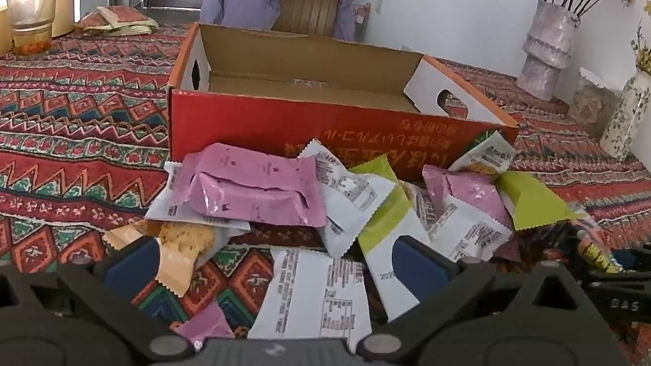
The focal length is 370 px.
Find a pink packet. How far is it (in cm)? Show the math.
Location: (224, 182)
Edge pixels: (177, 175), (319, 193)
Apparent size = sqrt((319 - 177)^2 + (193 - 175)^2) = 143 px
Real size: about 8.9 cm
Depth = focal length * real size / apparent size = 370 * 8.9 / 143 = 23.0 cm
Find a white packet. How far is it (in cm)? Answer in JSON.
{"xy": [493, 155], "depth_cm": 27.9}
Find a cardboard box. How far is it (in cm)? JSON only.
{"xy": [346, 89], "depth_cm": 49.8}
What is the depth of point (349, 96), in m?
0.482
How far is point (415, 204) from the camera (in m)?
0.275
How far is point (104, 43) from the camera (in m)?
0.546
